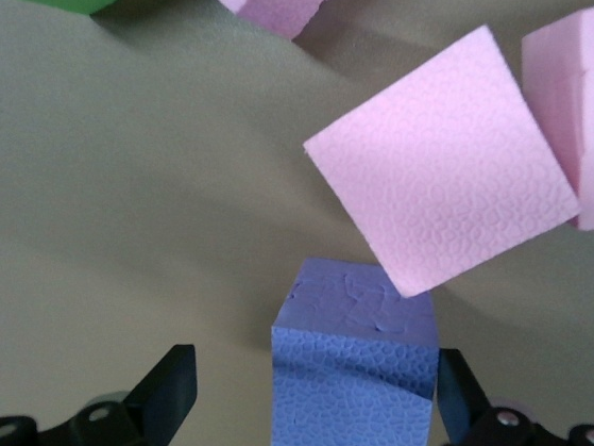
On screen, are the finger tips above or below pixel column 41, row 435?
above
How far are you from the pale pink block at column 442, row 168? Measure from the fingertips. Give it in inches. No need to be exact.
approximately 4 inches
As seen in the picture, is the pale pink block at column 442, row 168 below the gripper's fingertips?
no
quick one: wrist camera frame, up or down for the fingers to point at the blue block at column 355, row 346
up
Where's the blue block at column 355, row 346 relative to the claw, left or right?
right
